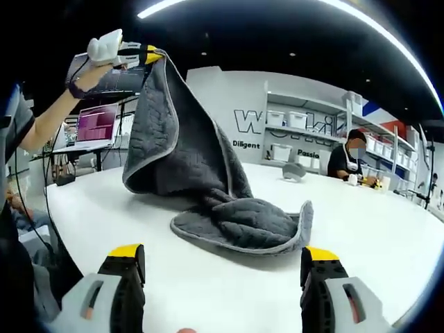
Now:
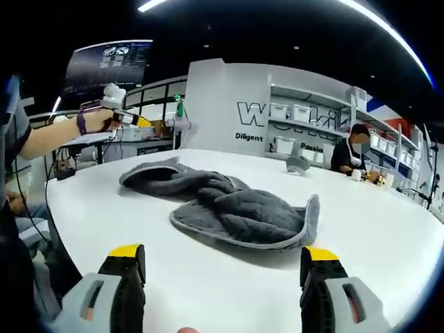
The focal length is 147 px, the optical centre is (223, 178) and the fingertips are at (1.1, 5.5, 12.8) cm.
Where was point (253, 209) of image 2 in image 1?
[248, 216]
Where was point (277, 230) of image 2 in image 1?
[271, 236]
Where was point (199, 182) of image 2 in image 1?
[197, 191]
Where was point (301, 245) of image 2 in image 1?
[295, 249]
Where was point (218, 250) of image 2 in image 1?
[217, 254]
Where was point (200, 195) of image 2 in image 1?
[198, 203]
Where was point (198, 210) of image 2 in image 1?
[197, 218]
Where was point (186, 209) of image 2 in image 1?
[186, 217]
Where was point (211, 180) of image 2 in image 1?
[209, 189]
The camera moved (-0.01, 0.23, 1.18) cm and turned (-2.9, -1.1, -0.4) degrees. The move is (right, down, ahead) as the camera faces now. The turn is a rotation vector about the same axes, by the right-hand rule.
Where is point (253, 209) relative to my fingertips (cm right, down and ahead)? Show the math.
Match in image 1: (248, 216)
Lens distortion: small
Without the rotation = (248, 216) rotated by (2.9, 1.1, 0.4) degrees = (250, 208)
Disparity in x = 250 - 253 = -3 px, too small to triangulate
Depth by eye ≈ 19.2 cm
Right of the camera ≈ 4.1 cm
Down from the camera ≈ 4.1 cm
Offset = (right, down, depth) - fingertips = (4.1, 4.1, 19.2) - (1.1, 5.5, 12.8) = (3.0, -1.4, 6.4) cm
Between the fingers? no
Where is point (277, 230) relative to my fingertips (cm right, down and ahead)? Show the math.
Match in image 1: (271, 236)
Lens distortion: small
Without the rotation = (271, 236) rotated by (2.9, 1.1, 0.4) degrees = (273, 228)
Disparity in x = 273 - 277 = -4 px, too small to triangulate
Depth by eye ≈ 15.4 cm
Right of the camera ≈ 6.2 cm
Down from the camera ≈ 6.0 cm
Offset = (right, down, depth) - fingertips = (6.2, 6.0, 15.4) - (1.1, 5.5, 12.8) = (5.1, 0.5, 2.6) cm
Between the fingers? no
